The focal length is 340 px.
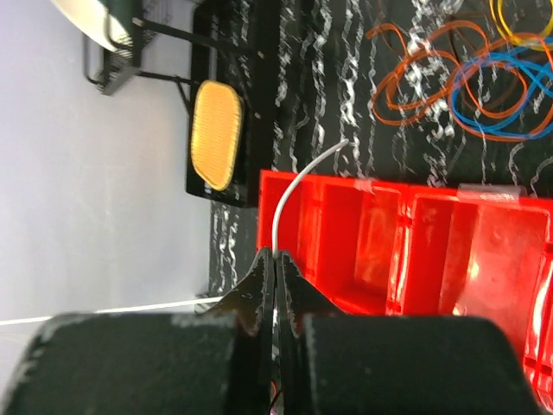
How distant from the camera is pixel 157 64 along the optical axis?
715 mm

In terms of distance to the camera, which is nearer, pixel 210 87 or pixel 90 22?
pixel 90 22

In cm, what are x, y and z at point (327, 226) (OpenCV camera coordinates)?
(5.9, 2.0, 42.3)

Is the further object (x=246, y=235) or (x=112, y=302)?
(x=112, y=302)

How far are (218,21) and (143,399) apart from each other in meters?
0.842

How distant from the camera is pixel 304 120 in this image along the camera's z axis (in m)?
0.542

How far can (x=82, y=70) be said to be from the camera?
65.2cm

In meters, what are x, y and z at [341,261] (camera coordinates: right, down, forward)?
(0.083, 0.067, 0.454)

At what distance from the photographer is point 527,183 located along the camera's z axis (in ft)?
1.030

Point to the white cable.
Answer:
(288, 193)

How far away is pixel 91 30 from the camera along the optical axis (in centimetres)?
57.8

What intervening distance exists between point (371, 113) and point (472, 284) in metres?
0.239

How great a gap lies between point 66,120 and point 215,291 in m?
0.475

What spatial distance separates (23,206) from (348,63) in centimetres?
63.4

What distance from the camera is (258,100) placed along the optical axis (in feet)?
1.781

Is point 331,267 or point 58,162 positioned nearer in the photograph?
point 331,267

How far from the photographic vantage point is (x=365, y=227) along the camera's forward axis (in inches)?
17.95

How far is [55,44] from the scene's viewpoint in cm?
62.0
